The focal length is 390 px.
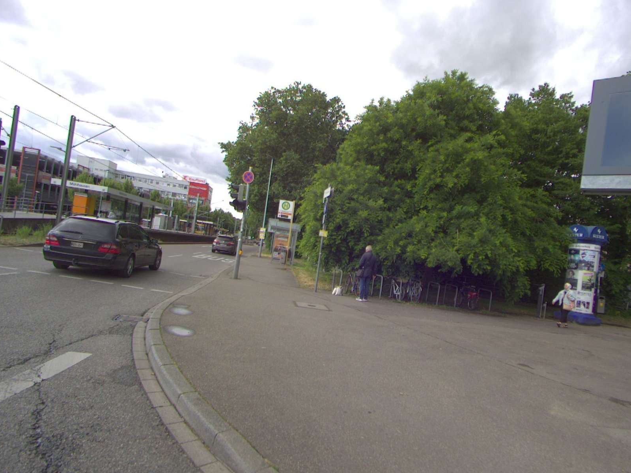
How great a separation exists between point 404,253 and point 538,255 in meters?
6.08

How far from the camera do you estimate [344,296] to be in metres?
13.2

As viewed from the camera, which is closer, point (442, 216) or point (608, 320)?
point (442, 216)

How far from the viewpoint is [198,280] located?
1278cm

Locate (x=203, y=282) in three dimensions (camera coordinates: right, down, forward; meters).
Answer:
(-3.54, 1.41, 12.62)

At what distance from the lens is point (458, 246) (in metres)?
13.1

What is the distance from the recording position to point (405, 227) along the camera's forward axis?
1491cm

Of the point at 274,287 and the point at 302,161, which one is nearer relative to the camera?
the point at 274,287

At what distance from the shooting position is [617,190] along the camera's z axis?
425 cm

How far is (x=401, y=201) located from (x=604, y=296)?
12.5 m

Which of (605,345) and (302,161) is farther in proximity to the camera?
(302,161)

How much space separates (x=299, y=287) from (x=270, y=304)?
523 cm

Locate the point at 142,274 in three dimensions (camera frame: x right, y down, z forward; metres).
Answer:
(-5.21, 1.11, 12.08)

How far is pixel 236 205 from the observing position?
45.3ft

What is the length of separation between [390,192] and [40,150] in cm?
8136

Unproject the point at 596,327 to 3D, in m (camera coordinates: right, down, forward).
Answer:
(11.38, 3.55, 15.02)

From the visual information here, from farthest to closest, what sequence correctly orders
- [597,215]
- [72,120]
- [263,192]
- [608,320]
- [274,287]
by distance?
[263,192]
[72,120]
[597,215]
[608,320]
[274,287]

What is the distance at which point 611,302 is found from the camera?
21.0 metres

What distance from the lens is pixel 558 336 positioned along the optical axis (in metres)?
10.6

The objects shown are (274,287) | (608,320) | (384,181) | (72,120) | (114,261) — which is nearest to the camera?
(114,261)

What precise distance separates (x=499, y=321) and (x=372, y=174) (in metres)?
7.49

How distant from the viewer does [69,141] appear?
26.0 m

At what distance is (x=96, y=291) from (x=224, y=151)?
45.5 m
